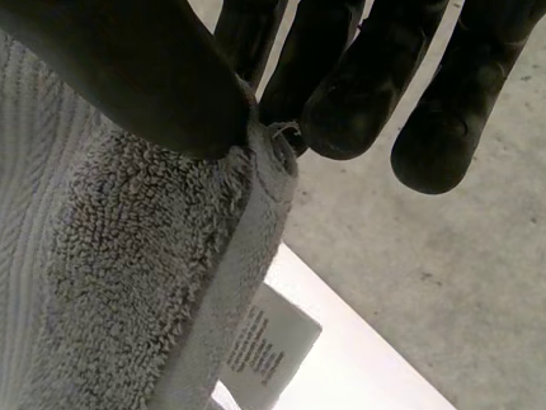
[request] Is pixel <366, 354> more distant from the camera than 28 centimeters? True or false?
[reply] true
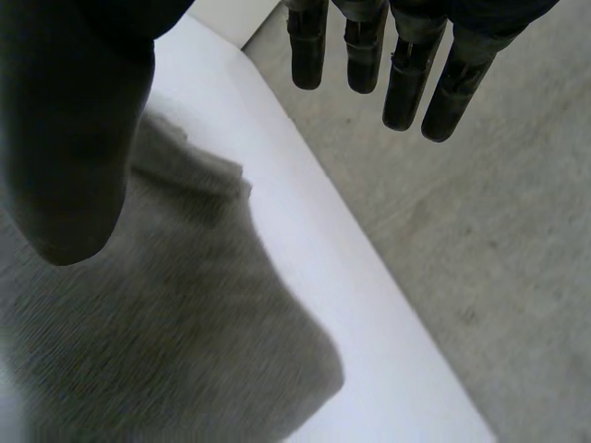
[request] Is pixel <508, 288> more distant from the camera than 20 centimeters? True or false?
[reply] true
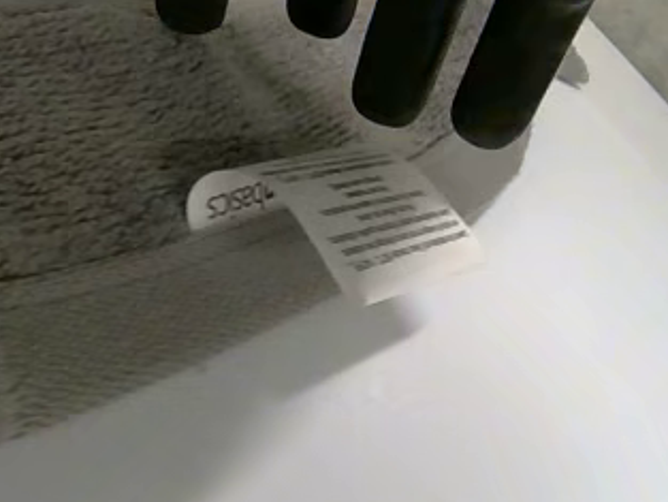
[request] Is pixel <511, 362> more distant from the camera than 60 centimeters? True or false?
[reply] false
